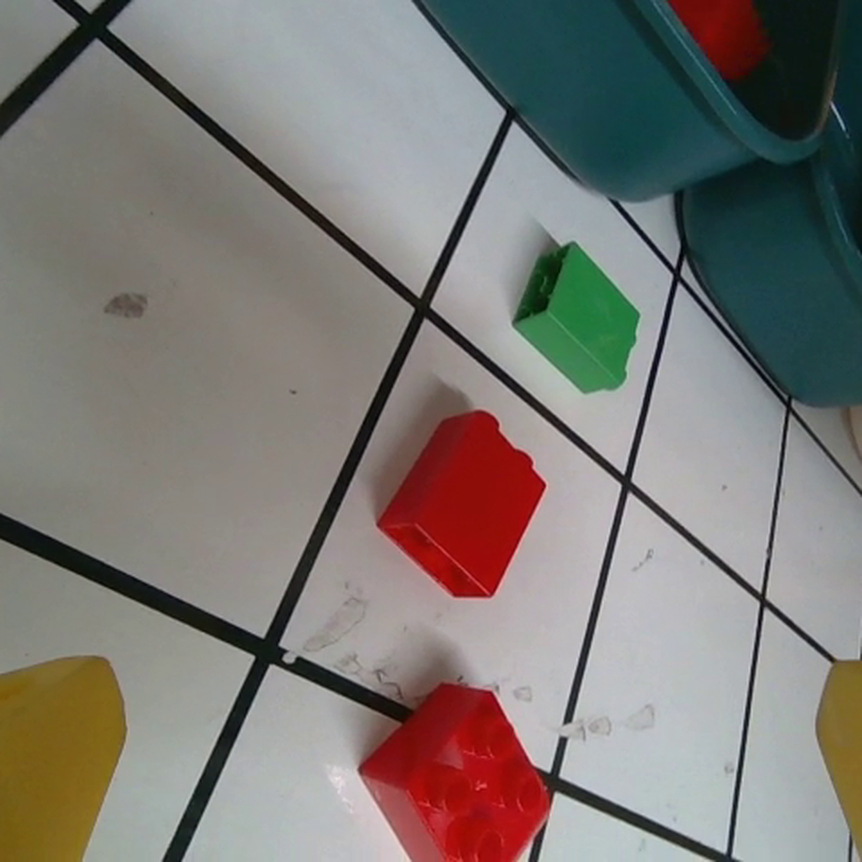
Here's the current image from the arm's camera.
1. Is a leftward sweep from the image centre the one that risks meeting the dark teal container at [616, 90]?
[1] yes
[2] no
[2]
2. What sign is the green lego at [577, 318]'s horizontal offset from centre if rightward counts as positive, negative or positive?
[1] positive
[2] negative
[1]
3. Splitting the photo down the middle, which half would be wrong to throw away if the part of the dark teal container at [616, 90] is needed, right or left?
[1] right
[2] left
[1]
